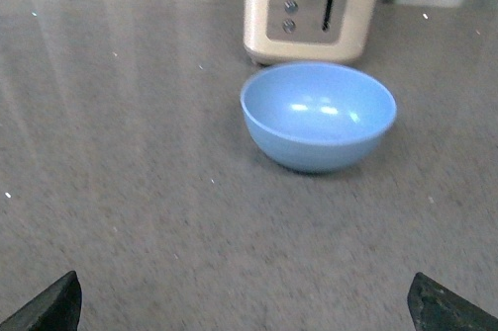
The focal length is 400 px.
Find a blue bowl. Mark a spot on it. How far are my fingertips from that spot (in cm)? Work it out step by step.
Where the fingertips would meet: pixel (237, 286), depth ≈ 10.2 cm
Blue bowl: pixel (316, 116), depth ≈ 41.0 cm
Forward = object depth − fingertip depth = 41.0 − 10.2 = 30.8 cm
Right of the fingertips ≈ 10.9 cm
Down from the fingertips ≈ -11.2 cm
Total distance = √(forward² + right² + down²) = √(30.8² + 10.9² + (-11.2)²) = 34.5 cm
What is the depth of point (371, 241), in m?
0.31
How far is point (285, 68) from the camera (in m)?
0.39
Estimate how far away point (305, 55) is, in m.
0.47
